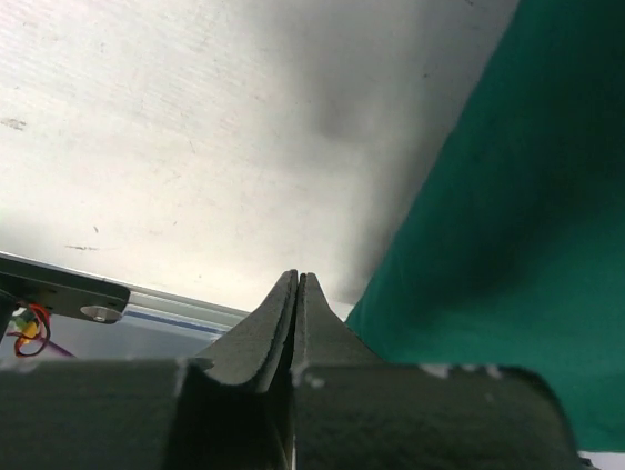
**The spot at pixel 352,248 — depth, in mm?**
244mm

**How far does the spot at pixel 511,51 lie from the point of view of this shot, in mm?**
127mm

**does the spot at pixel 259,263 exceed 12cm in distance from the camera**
Yes

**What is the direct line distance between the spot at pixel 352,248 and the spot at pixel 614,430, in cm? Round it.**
20cm

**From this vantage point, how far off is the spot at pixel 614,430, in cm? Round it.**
27cm

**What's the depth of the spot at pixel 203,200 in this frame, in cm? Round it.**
21cm

